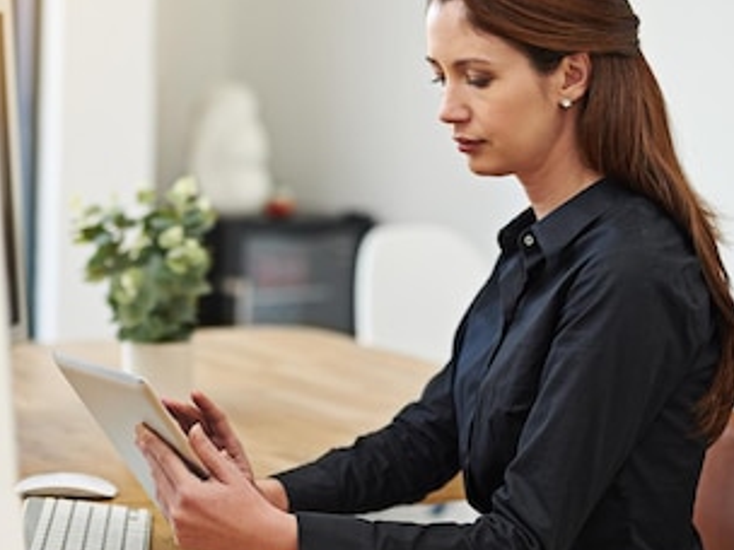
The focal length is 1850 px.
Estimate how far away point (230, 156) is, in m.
5.262
